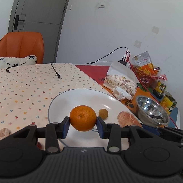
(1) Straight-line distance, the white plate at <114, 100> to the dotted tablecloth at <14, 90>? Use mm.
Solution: Approximately 310 millimetres
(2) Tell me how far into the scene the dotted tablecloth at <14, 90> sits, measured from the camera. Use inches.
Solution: Approximately 10.4 inches
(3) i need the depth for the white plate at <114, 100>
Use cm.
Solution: Approximately 30.0 centimetres
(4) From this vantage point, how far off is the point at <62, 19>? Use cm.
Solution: Approximately 142.1 centimetres
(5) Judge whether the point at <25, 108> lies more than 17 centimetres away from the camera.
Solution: Yep
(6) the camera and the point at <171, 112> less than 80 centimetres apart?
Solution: Yep
